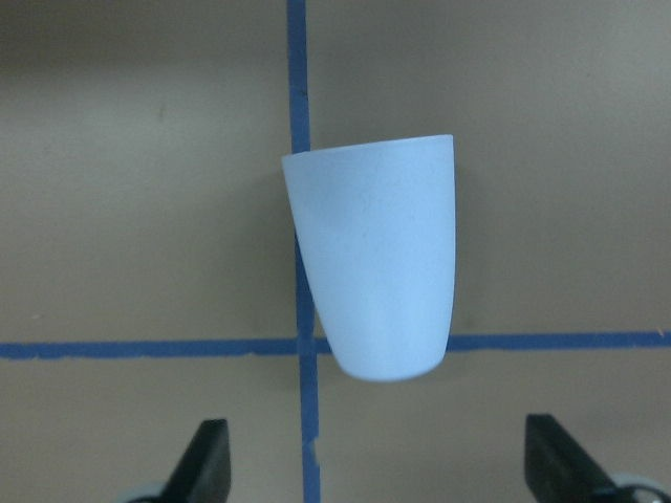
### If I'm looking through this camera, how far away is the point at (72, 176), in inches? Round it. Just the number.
10

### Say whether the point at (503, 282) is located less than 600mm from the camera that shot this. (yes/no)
Yes.

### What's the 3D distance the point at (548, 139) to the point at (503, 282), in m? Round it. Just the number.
0.08

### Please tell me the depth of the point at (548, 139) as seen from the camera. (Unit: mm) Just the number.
263

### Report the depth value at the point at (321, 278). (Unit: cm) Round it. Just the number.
22

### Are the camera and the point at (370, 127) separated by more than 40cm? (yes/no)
No.

